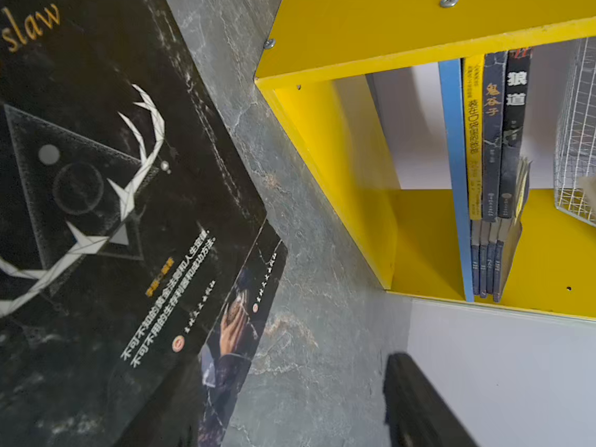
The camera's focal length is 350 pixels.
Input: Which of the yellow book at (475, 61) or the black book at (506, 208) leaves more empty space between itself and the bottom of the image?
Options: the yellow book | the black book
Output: the yellow book
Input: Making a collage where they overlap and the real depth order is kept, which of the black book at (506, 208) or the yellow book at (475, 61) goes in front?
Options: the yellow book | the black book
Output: the yellow book
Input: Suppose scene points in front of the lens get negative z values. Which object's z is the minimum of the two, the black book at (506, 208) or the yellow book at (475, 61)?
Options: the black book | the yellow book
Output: the black book
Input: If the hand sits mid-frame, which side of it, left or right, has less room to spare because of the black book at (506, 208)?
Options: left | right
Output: right
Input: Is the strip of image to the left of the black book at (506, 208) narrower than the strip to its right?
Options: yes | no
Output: no
